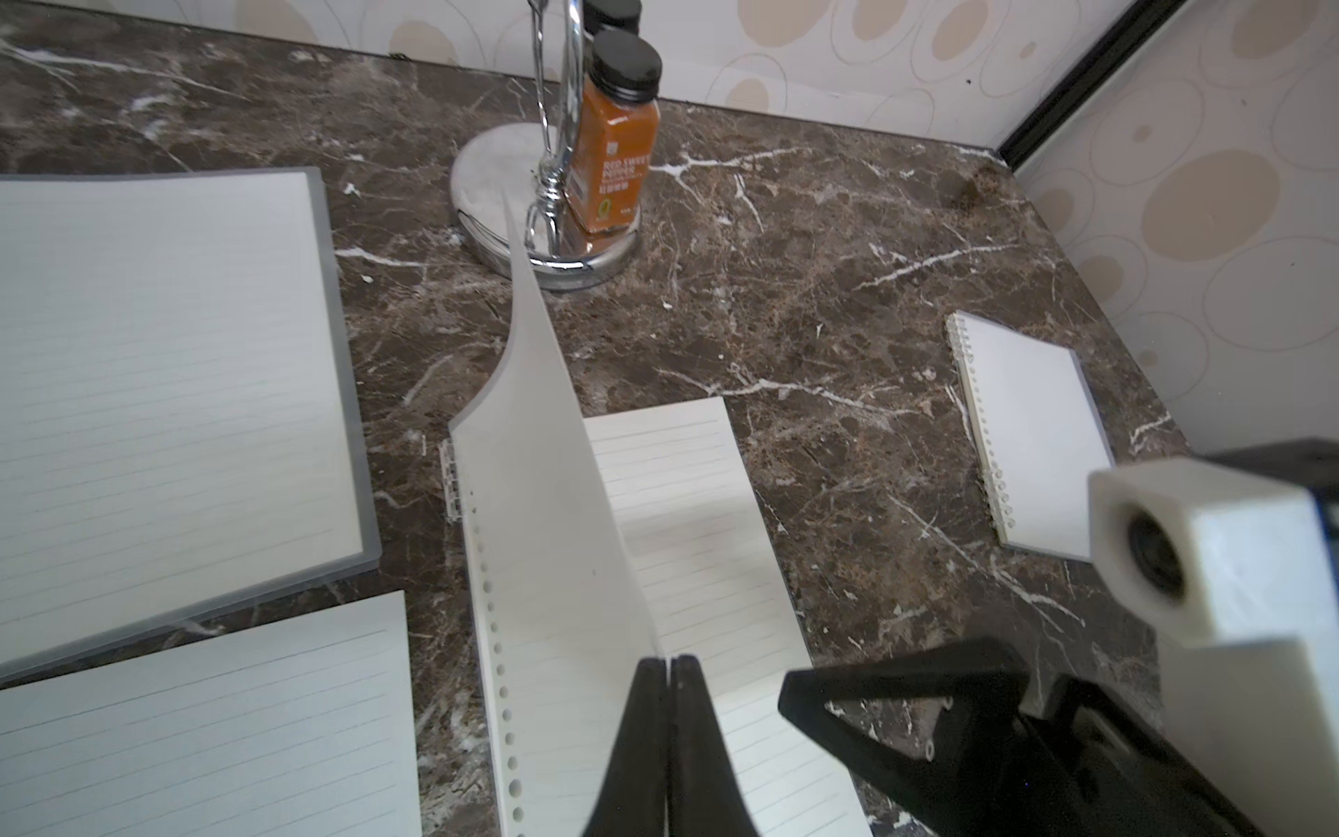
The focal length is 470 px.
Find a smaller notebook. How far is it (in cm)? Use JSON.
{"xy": [1039, 431], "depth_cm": 41.5}
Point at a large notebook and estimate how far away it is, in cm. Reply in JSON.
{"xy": [188, 489], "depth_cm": 23.1}
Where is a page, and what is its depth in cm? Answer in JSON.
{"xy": [248, 734], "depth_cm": 20.2}
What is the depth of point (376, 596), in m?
0.238
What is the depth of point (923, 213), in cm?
52.5
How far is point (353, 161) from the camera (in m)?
0.343
